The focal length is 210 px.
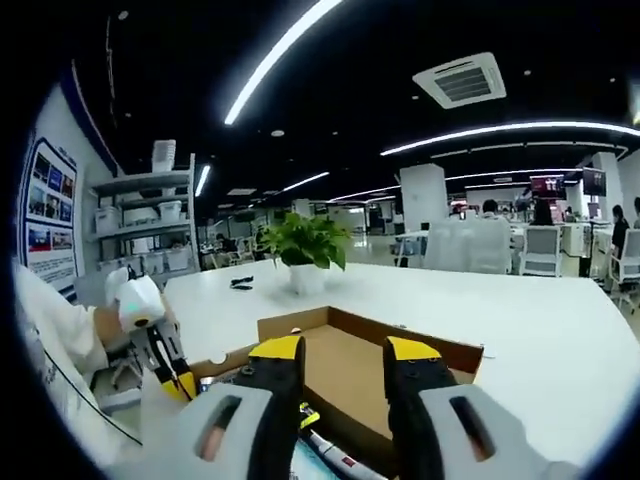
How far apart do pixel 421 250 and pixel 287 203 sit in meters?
3.60

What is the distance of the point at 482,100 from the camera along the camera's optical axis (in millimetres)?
1738

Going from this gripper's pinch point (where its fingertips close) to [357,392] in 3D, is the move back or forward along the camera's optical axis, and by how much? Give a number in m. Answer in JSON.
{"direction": "forward", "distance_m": 0.066}

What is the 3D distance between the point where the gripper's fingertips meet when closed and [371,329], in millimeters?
227

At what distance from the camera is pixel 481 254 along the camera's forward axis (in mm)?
871

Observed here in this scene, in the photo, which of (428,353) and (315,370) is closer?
(428,353)

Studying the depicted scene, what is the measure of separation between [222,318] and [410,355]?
69.4 cm

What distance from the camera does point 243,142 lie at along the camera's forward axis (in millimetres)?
3113

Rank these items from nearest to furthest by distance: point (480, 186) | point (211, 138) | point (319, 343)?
point (319, 343)
point (211, 138)
point (480, 186)

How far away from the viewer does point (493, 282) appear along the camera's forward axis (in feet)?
2.19

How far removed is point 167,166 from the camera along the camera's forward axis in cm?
166.2

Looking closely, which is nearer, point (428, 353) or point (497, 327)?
point (428, 353)

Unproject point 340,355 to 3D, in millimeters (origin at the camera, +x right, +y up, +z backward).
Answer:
(3, -167, -285)

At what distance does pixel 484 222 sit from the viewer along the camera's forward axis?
0.88 meters

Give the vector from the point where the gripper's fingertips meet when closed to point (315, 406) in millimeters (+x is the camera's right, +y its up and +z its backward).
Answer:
(-39, -139, -68)

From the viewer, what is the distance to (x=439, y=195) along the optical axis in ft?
17.60

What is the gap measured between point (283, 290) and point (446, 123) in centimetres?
358.3

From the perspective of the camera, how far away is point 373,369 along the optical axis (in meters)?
0.24

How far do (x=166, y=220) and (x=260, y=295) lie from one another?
190.8 centimetres

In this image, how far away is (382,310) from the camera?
2.017 ft

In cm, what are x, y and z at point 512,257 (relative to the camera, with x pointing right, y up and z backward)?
(206.5, -15.9, -186.0)

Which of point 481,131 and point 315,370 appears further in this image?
point 481,131

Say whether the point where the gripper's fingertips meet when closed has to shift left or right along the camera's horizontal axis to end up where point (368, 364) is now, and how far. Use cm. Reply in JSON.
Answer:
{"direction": "right", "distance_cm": 3.1}

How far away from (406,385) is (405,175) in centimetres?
618.3

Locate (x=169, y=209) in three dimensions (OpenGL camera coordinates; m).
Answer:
(-1.916, 0.393, -1.797)

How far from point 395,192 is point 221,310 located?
540.2cm

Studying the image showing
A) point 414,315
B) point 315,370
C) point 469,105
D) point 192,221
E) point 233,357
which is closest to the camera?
point 315,370
